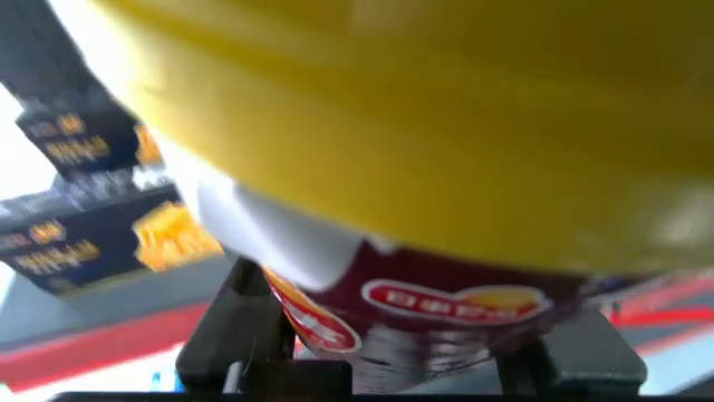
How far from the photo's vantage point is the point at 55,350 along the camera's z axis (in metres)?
0.322

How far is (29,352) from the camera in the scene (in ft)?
1.047

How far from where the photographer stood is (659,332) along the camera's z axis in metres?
0.829

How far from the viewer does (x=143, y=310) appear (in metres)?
0.336

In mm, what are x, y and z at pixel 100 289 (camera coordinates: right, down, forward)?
(-245, 79, 347)

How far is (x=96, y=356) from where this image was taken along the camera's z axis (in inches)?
13.21

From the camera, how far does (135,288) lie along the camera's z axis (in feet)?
1.141

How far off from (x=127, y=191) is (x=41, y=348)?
0.171m

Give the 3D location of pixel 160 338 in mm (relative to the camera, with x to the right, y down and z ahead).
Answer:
(-185, 124, 342)

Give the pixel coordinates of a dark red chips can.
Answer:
[435, 302]

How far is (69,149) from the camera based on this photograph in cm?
38.3

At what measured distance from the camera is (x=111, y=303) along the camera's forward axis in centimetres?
34.0
